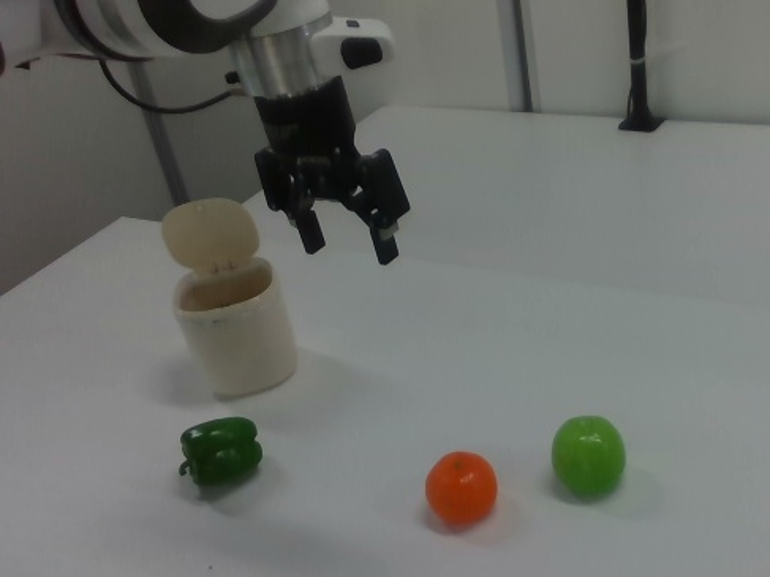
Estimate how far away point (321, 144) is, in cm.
79.9
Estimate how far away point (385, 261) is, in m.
0.856
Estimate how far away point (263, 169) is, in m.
0.874
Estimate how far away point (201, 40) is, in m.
0.677
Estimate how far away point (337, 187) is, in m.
0.825
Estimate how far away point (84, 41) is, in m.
0.715
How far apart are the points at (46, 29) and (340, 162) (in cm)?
23.9
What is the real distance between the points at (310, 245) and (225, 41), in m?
0.248
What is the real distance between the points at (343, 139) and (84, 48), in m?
0.207
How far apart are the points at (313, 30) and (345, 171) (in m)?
0.119
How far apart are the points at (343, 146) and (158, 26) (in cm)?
19.2
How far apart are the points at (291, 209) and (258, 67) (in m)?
0.159
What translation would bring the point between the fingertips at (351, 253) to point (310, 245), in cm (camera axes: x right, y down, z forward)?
-4.1, -0.8, 1.5
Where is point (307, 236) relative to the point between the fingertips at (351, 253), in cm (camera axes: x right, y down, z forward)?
-4.3, -1.7, 1.0
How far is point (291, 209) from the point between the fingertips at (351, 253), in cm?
6.8
